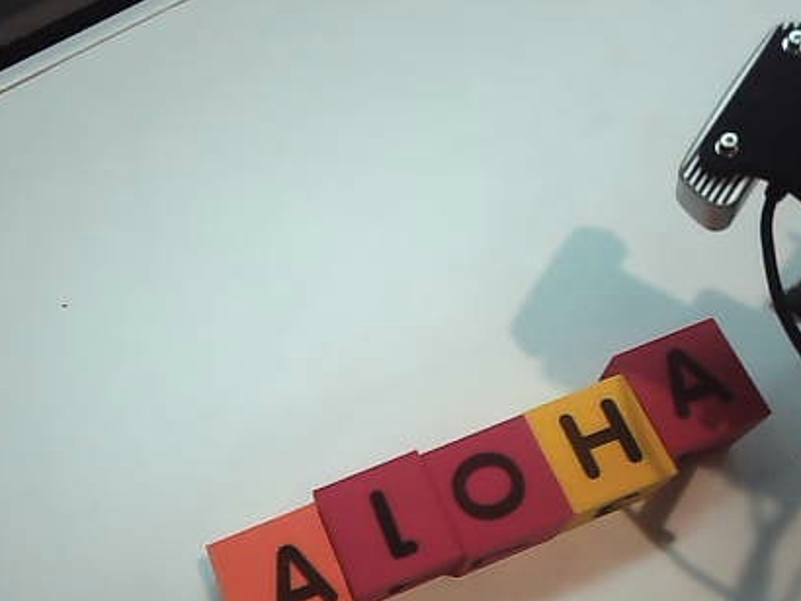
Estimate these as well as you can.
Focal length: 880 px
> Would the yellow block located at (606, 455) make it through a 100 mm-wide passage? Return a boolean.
true
